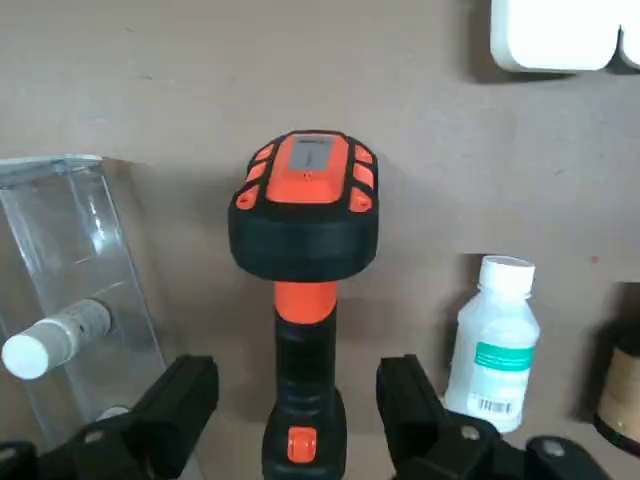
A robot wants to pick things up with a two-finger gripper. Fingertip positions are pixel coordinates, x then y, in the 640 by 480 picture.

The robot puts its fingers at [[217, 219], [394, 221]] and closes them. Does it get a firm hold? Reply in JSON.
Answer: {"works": true}

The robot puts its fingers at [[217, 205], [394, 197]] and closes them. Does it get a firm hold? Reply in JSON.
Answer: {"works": true}

